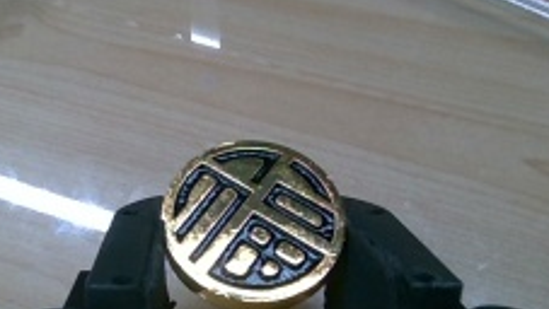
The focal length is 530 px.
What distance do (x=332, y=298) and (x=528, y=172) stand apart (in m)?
0.074

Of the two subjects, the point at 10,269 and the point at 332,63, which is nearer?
the point at 10,269

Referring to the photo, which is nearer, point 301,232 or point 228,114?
point 301,232

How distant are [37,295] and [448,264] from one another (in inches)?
3.89

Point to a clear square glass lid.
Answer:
[475, 92]

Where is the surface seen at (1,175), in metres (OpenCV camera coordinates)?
(-0.073, 0.005, 0.133)

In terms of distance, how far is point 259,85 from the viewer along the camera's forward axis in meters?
0.159

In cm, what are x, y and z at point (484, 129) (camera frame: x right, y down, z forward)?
(5.8, -0.7, 15.7)

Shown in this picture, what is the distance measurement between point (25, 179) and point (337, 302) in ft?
0.292

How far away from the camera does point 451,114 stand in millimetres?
159

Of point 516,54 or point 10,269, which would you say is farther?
point 516,54

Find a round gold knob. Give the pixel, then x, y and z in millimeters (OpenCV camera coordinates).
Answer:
[252, 223], at (-4, 11, 86)

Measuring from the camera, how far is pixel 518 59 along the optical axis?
0.174m

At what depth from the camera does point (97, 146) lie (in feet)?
0.464

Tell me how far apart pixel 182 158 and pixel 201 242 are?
62mm

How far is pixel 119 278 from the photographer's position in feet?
0.226

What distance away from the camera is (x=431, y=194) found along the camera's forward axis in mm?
143

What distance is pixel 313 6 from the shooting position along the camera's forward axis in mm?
181

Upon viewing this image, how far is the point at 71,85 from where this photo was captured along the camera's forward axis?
0.502 feet
